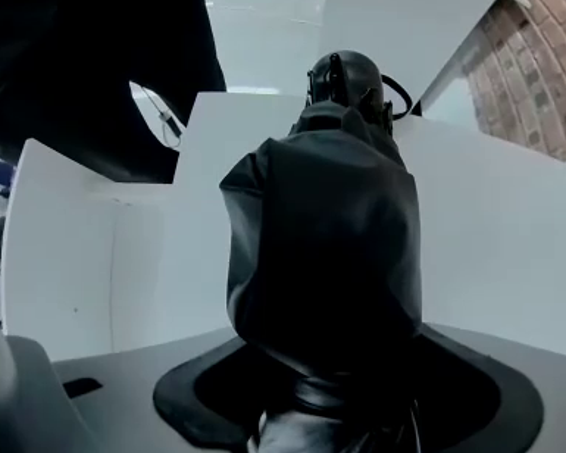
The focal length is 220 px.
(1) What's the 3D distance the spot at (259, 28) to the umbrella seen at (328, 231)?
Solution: 156.6 cm
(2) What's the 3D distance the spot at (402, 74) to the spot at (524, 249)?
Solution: 81.1 cm
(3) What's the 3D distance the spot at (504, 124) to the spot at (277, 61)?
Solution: 111.2 cm
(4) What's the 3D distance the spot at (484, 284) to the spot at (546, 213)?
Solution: 10.2 cm
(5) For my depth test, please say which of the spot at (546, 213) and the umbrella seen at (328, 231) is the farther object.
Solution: The spot at (546, 213)
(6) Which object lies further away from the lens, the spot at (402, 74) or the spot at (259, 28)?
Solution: The spot at (259, 28)
